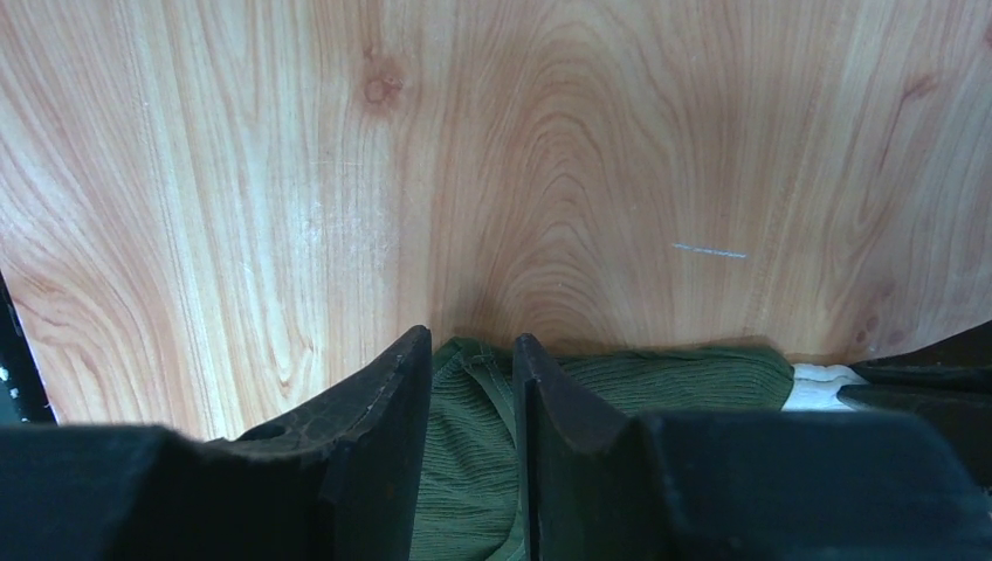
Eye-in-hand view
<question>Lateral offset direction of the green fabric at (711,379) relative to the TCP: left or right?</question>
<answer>Relative to the gripper, the green fabric at (711,379) is on the right.</answer>
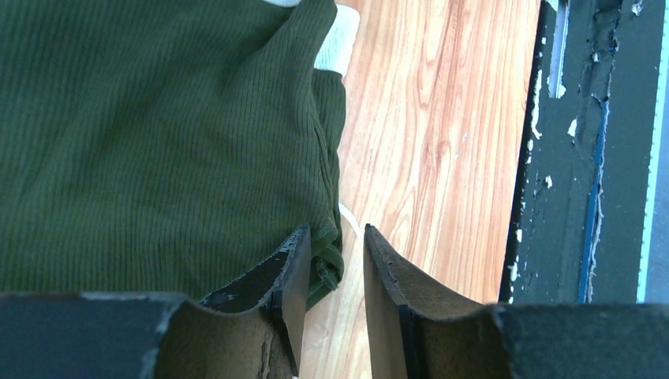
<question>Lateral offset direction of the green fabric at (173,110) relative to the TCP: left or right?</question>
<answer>Relative to the gripper, the green fabric at (173,110) is on the left.</answer>
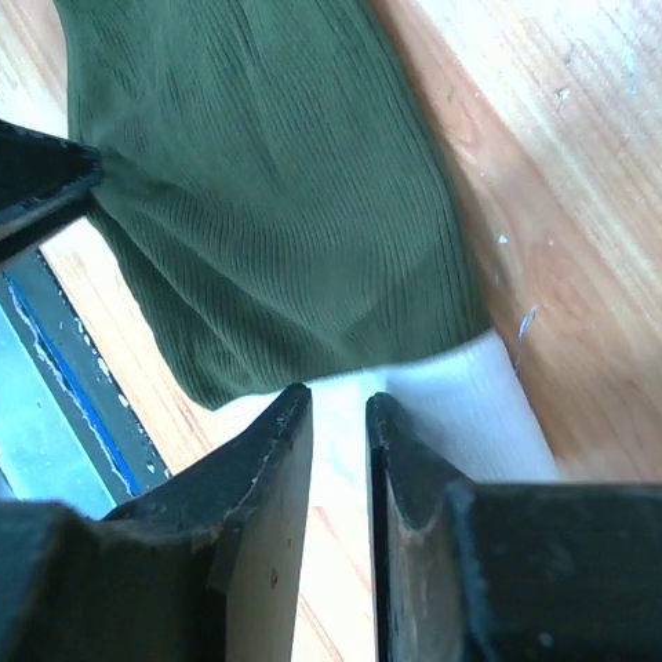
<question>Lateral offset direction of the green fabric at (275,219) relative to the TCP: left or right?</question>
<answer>Relative to the gripper, the green fabric at (275,219) is on the left.</answer>
